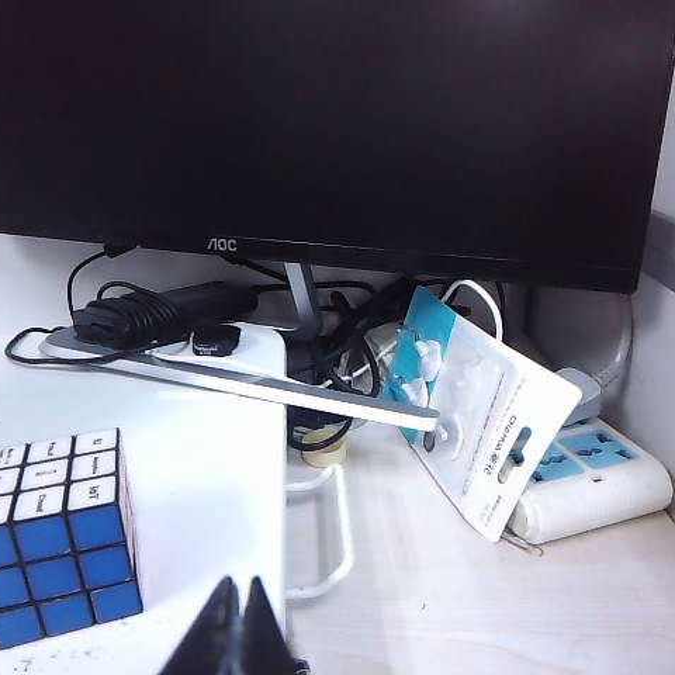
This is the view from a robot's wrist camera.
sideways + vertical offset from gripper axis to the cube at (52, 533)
left: 0.087 m, down: 0.108 m
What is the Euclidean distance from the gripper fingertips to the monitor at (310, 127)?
0.366 m
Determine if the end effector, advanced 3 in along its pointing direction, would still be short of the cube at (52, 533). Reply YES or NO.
YES
